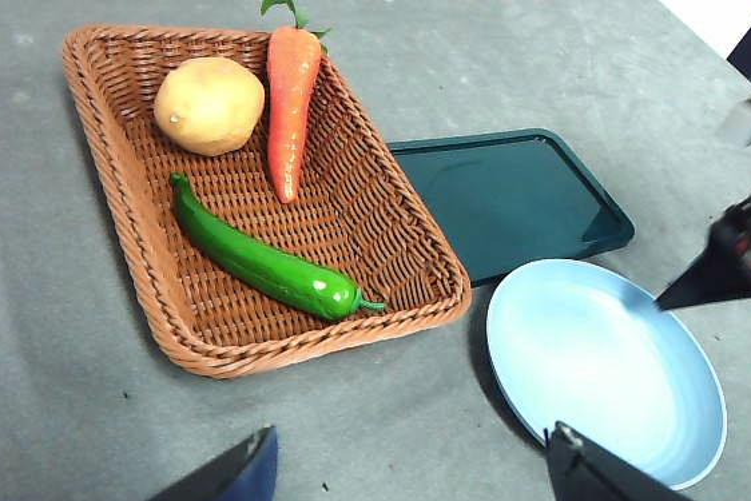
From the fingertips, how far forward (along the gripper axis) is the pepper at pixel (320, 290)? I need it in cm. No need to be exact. It's 24 cm.
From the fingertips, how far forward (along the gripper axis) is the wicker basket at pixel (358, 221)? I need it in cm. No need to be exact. It's 34 cm.
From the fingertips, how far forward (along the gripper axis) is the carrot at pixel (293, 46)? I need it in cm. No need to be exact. It's 39 cm.
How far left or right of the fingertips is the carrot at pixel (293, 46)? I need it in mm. It's 93 mm left.
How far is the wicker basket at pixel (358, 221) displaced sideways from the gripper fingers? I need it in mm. From here, 42 mm left.
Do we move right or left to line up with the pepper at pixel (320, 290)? Left!
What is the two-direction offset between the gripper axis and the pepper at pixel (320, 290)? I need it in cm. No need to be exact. It's 6 cm left and 4 cm down.
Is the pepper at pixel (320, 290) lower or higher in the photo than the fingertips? In the photo, the pepper at pixel (320, 290) appears higher than the fingertips.
